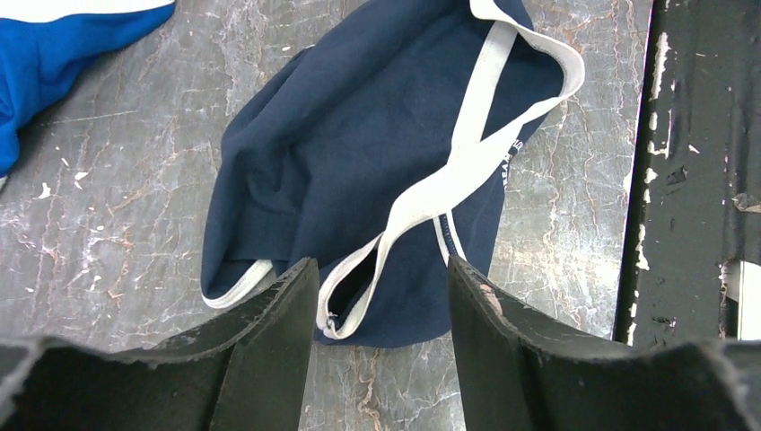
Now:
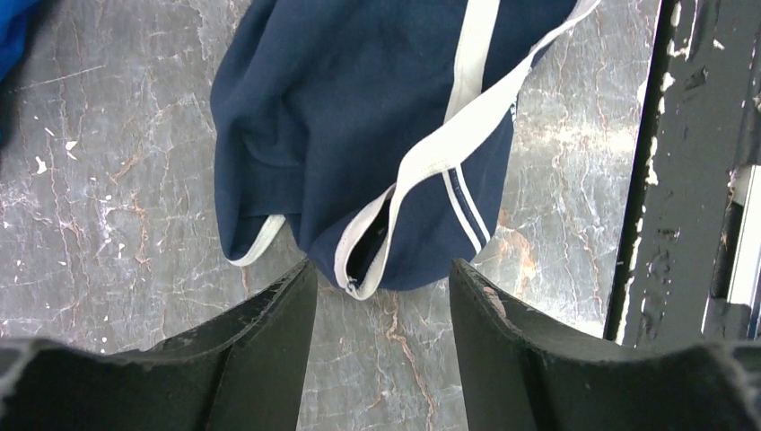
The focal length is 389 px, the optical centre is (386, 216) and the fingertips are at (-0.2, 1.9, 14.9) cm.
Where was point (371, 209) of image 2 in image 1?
[361, 251]
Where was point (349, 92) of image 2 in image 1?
[353, 148]
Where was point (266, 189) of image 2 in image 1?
[259, 233]
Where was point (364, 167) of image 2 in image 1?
[358, 219]
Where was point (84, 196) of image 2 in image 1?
[77, 224]
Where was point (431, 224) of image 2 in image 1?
[419, 274]
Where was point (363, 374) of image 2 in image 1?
out of view
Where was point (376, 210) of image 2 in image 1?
[365, 252]
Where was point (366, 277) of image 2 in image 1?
[347, 318]
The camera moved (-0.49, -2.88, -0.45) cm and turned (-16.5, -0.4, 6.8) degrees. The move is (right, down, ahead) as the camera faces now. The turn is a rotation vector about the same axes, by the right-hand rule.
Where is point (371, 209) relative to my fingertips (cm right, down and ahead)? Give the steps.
Same point in image 1: (361, 251)
Lens distortion: small
Corrected for the turn = (361, 251) rotated by (16.5, 0.4, -6.8) degrees = (361, 141)
Disparity in y = 141 - 209 = -68 px
Pixels from centre = 141 - 216 = -75 px
Depth = (focal length * move down - pixels from centre * move ahead) / disparity = (389 * (-2.88) - (-75) * (-0.45)) / (-68) = (-1120.32 - 33.75) / (-68) = -1154.07 / (-68) = 17.0 cm
Right of the camera = (x - centre x) * depth / focal length = (371 - 386) * 17.0 / 389 = -0.7 cm
Down from the camera = (y - centre y) * depth / focal length = (209 - 216) * 17.0 / 389 = -0.3 cm
From the fingertips = (right, down, depth) - fingertips = (-0.7, -0.3, 17.0) - (-0.2, 1.9, 14.9) = (-0.5, -2.2, 2.1) cm
Would the fingertips close on that exact spot? no
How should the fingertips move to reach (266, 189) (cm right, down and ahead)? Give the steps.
Same point in image 1: (259, 233)
Lens distortion: small
Corrected for the turn = (259, 233) rotated by (16.5, 0.4, -6.8) degrees = (255, 135)
Disparity in y = 135 - 189 = -54 px
Pixels from centre = 135 - 216 = -81 px
Depth = (focal length * move down - pixels from centre * move ahead) / disparity = (389 * (-2.88) - (-81) * (-0.45)) / (-54) = (-1120.32 - 36.45) / (-54) = -1156.77 / (-54) = 21.4 cm
Right of the camera = (x - centre x) * depth / focal length = (266 - 386) * 21.4 / 389 = -6.6 cm
Down from the camera = (y - centre y) * depth / focal length = (189 - 216) * 21.4 / 389 = -1.5 cm
From the fingertips = (right, down, depth) - fingertips = (-6.6, -1.5, 21.4) - (-0.2, 1.9, 14.9) = (-6.4, -3.4, 6.5) cm
Would the fingertips close on that exact spot? no
